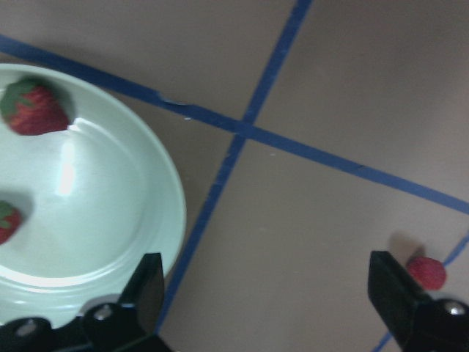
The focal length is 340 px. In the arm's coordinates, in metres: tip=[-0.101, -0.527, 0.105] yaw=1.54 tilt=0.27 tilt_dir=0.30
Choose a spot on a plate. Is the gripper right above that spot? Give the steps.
Plate: pixel (95, 188)
Where the gripper would land: (245, 163)
Error right in the picture ~ -0.109 m
Error up in the picture ~ -0.010 m
Picture right, in the arm's axes = (cos(yaw), sin(yaw)) = (cos(1.54), sin(1.54)) = (0.031, 1.000)
Picture up, in the arm's axes = (-sin(yaw), cos(yaw)) = (-1.000, 0.031)
Move = error right * picture right + error up * picture up = -0.109 * (0.031, 1.000) + (-0.010) * (-1.000, 0.031) = (0.007, -0.109) m
Target = tip + move = (-0.101, -0.527) + (0.007, -0.109) = (-0.094, -0.636) m
Distance to move = sqrt(0.007**2 + (-0.109)**2) = 0.109 m
Lined up (within 0.02 m)? 0.109 >= 0.02, so no
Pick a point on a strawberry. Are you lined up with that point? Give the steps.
Strawberry: pixel (31, 111)
Where the gripper would land: (245, 163)
Error right in the picture ~ -0.129 m
Error up in the picture ~ 0.053 m
Picture right, in the arm's axes = (cos(yaw), sin(yaw)) = (cos(1.54), sin(1.54)) = (0.031, 1.000)
Picture up, in the arm's axes = (-sin(yaw), cos(yaw)) = (-1.000, 0.031)
Move = error right * picture right + error up * picture up = -0.129 * (0.031, 1.000) + 0.053 * (-1.000, 0.031) = (-0.057, -0.127) m
Target = tip + move = (-0.101, -0.527) + (-0.057, -0.127) = (-0.158, -0.654) m
Distance to move = sqrt((-0.057)**2 + (-0.127)**2) = 0.139 m
Lined up (within 0.02 m)? 0.139 >= 0.02, so no
